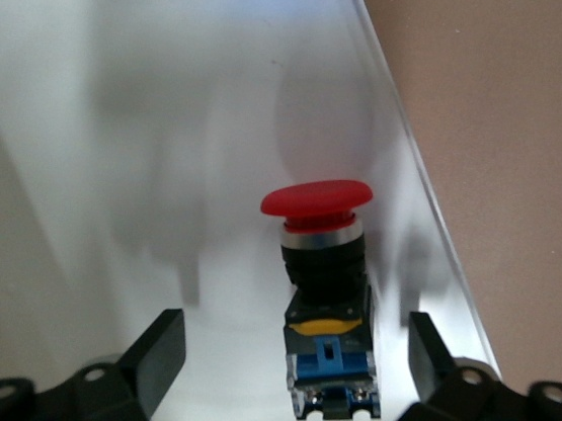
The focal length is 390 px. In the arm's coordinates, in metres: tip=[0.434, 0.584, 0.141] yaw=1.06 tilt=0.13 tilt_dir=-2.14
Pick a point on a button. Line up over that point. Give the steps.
Button: at (318, 278)
Going straight down, the gripper lands at: (300, 322)
Gap right in the picture ≈ 0.012 m
Gap up in the picture ≈ 0.030 m
Picture right, in the arm's axes = (cos(yaw), sin(yaw)) = (cos(1.06), sin(1.06)) = (0.489, 0.872)
Picture up, in the arm's axes = (-sin(yaw), cos(yaw)) = (-0.872, 0.489)
Move = gap right × picture right + gap up × picture up = 0.012 × (0.489, 0.872) + 0.030 × (-0.872, 0.489) = (-0.020, 0.025) m
Goal = tip + move = (0.434, 0.584) + (-0.020, 0.025) = (0.414, 0.609) m
Length of the move = √((-0.020)² + 0.025²) = 0.032 m
Already lined up (within 0.02 m)? 0.032 ≥ 0.02, so no
